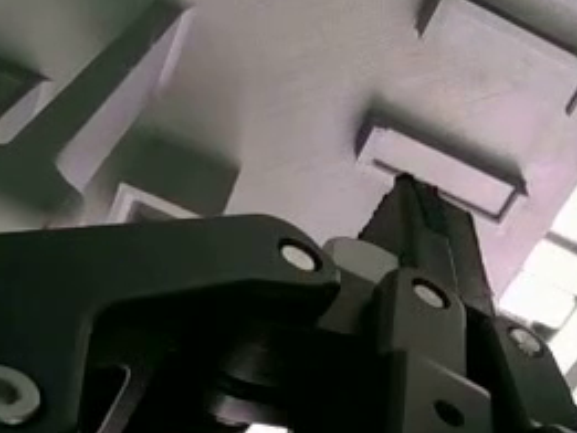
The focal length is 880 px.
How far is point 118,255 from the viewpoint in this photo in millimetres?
103

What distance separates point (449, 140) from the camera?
11.63 inches

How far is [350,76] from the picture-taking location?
0.949 ft

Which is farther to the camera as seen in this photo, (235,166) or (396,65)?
(235,166)

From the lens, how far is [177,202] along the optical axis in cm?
27.6

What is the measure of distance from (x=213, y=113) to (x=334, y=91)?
0.042m

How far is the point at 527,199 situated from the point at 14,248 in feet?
0.734

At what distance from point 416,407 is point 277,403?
29 mm

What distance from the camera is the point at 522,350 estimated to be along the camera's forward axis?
121 mm

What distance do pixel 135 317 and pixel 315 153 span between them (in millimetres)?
208

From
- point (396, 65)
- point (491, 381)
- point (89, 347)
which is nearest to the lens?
point (89, 347)

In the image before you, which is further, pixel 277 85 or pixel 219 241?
pixel 277 85

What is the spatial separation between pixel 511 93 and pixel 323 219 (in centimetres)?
7.9

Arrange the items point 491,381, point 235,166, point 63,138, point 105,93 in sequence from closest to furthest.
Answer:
point 491,381 → point 63,138 → point 105,93 → point 235,166

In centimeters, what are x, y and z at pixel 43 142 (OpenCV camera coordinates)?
(-4.9, -1.5, 18.4)

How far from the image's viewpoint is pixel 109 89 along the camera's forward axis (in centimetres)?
21.7

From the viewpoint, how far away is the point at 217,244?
11.4cm

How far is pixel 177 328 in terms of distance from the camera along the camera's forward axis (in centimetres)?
10.6

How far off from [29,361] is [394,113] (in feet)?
0.738

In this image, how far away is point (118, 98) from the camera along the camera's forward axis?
22.7cm

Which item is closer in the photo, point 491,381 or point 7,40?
point 491,381

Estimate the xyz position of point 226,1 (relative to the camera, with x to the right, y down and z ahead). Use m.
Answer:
(-0.019, -0.067, 0.283)

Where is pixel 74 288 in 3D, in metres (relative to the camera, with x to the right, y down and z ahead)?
(-0.023, 0.008, 0.094)
